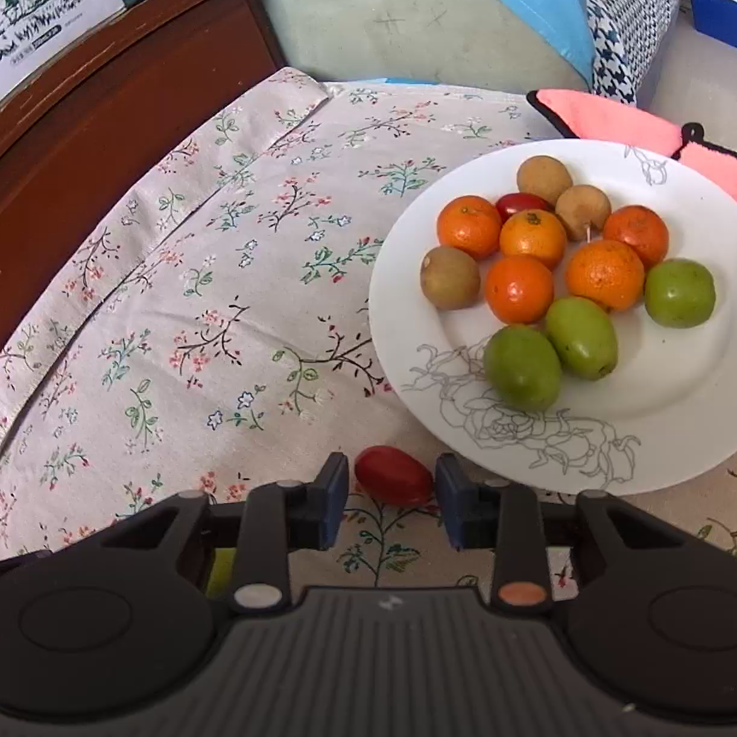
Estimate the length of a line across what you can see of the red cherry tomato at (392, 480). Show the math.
Physical size ≈ 2.0 cm
Edge pixels: (381, 502), (407, 453)
Size in the image = sqrt((407 - 381)^2 + (502 - 453)^2) = 55 px
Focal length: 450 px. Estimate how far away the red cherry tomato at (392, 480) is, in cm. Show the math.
Distance from the camera = focal length * physical size / size in the image = 450 * 2.0 / 55 = 16.4 cm
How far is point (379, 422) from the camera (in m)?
0.187
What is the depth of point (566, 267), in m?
0.192
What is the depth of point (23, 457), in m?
0.240
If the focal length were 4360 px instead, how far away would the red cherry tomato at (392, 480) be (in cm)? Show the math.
Distance from the camera = focal length * physical size / size in the image = 4360 * 2.0 / 55 = 158.5 cm
